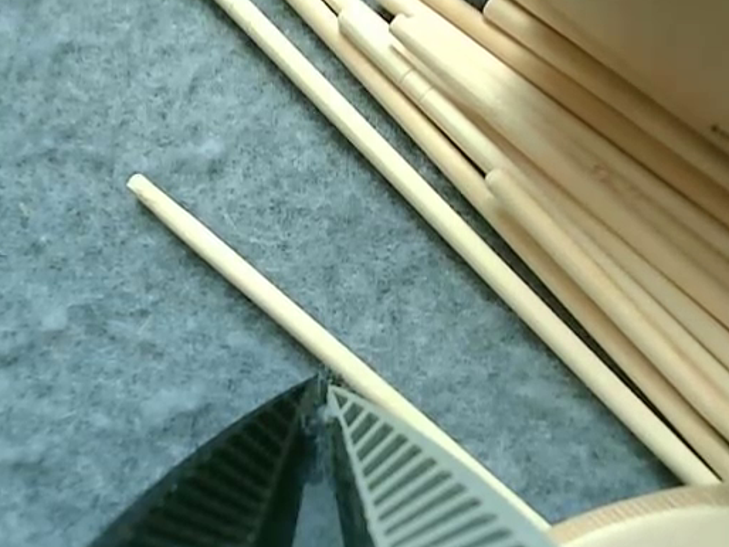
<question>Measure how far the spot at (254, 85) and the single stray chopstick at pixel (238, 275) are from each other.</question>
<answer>43 mm</answer>
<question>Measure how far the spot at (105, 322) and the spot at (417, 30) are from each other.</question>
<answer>92 mm</answer>
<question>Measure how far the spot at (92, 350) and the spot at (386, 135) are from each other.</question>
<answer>80 mm</answer>
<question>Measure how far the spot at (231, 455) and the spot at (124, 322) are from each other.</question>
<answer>52 mm</answer>
